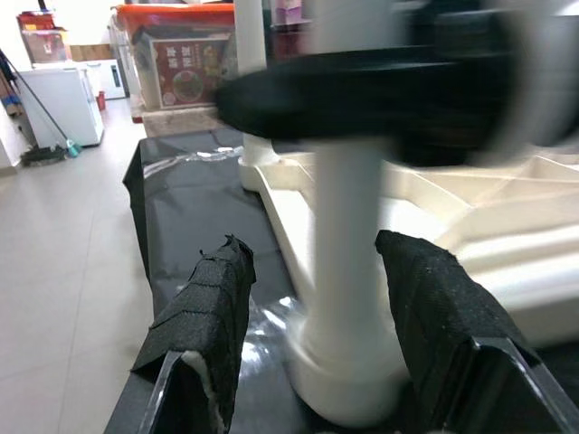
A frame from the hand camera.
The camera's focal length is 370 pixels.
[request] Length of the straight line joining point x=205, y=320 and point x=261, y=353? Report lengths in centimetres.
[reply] Roughly 17.2 cm
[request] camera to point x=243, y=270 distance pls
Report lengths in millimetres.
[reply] Roughly 91 mm
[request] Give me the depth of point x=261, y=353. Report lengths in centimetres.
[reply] Roughly 22.6 cm
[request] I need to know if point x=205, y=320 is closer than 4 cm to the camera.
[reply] No
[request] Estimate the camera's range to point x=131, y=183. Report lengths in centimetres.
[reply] Roughly 81.9 cm
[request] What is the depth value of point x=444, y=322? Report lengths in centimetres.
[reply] Roughly 6.7 cm
